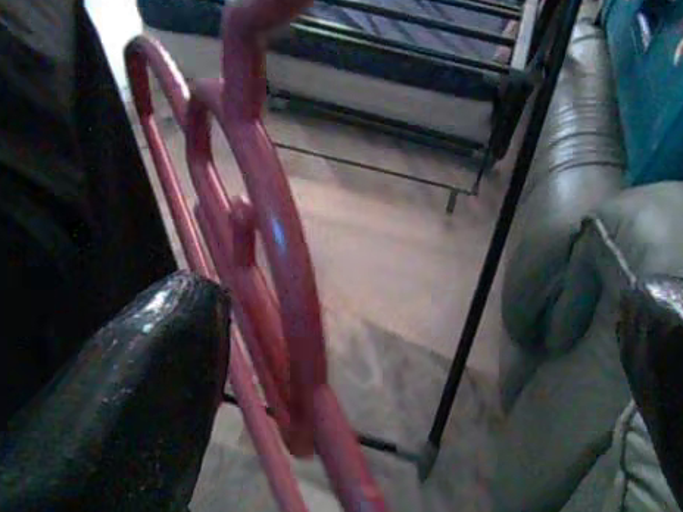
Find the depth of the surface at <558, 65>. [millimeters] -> 529 millimeters
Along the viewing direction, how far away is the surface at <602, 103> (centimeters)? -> 71.0 centimeters
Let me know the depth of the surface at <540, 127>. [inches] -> 22.5 inches
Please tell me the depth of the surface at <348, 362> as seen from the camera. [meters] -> 0.928 meters
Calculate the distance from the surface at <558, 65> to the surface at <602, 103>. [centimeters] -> 21.9 centimeters
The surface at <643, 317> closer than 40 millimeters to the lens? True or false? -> false
